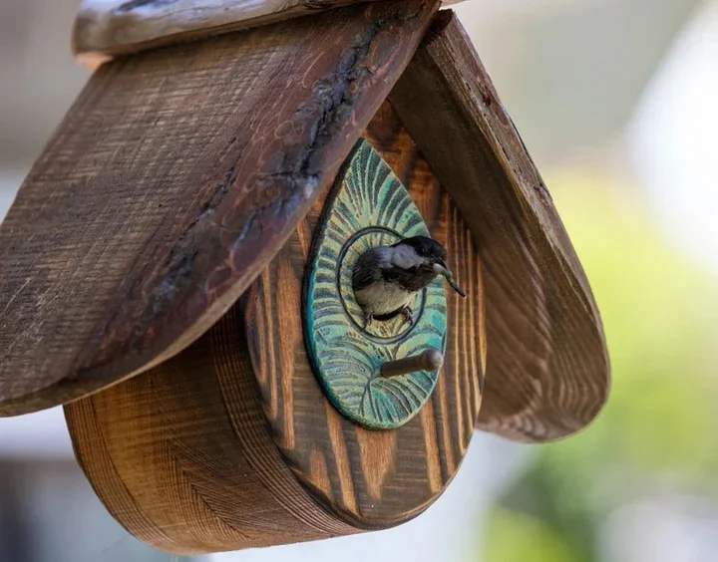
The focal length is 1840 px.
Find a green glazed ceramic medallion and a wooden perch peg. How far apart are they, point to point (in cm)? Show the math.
Green glazed ceramic medallion: pixel (340, 313), depth ≈ 76.2 cm
Wooden perch peg: pixel (414, 364), depth ≈ 74.6 cm
Offset in the image plane ≈ 3.6 cm
Depth offset = 76.2 - 74.6 = 1.6 cm
Straight-line distance = √(offset in the image plane² + depth offset²) = √(3.6² + 1.6²) = 3.9 cm
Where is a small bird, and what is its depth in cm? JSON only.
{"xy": [398, 276], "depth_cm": 75.3}
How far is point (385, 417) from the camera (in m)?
0.772
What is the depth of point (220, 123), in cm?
73.5
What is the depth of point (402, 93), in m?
0.781
